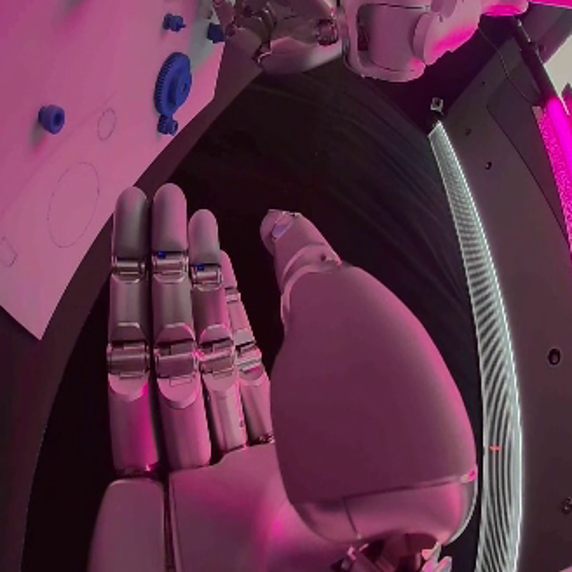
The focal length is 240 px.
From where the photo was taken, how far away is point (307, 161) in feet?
3.658

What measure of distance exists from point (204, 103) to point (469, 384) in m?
1.545

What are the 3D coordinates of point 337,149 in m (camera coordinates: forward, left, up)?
(1.289, -0.301, 0.652)

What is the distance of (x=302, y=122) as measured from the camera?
4.093 ft

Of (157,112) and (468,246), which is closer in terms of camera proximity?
(157,112)

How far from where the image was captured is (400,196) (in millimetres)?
1421

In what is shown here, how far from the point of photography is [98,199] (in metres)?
0.180

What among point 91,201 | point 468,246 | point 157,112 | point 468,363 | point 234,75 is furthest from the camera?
point 468,246

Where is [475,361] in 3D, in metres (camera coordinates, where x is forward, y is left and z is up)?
(1.147, -1.183, -0.361)

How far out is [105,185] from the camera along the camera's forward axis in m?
0.184

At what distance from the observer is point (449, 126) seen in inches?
88.46

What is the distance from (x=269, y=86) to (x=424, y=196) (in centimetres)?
131.7

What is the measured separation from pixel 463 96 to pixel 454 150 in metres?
0.842

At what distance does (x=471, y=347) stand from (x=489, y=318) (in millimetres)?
190

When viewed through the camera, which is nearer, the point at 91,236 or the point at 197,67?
the point at 91,236

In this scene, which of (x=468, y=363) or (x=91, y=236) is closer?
(x=91, y=236)

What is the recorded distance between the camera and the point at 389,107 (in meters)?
2.257

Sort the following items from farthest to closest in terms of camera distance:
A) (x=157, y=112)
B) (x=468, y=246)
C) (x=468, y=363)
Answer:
(x=468, y=246) > (x=468, y=363) > (x=157, y=112)

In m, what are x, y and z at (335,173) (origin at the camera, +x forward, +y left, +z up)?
(1.180, -0.261, 0.480)

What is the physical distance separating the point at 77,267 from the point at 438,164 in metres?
3.019

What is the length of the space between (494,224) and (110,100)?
2.092 m

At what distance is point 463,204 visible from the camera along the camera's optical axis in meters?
1.671

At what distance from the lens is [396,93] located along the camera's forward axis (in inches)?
92.58
